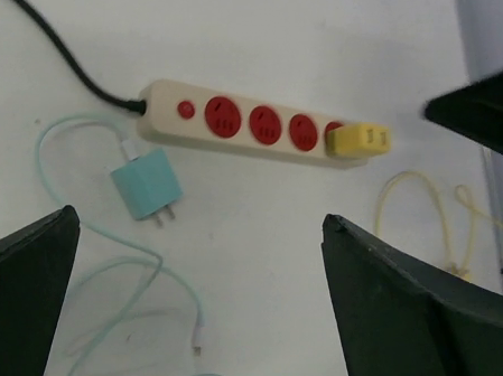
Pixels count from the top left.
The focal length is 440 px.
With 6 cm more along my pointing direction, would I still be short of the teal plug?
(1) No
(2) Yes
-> (2) Yes
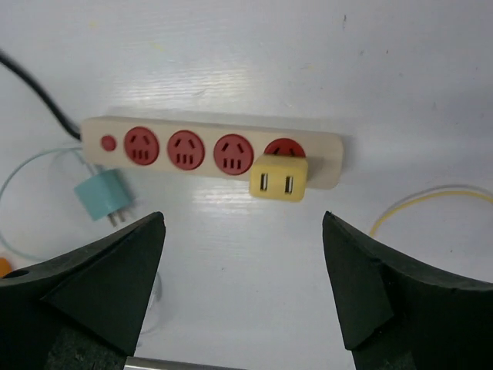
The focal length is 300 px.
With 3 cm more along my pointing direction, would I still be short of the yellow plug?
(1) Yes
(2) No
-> (1) Yes
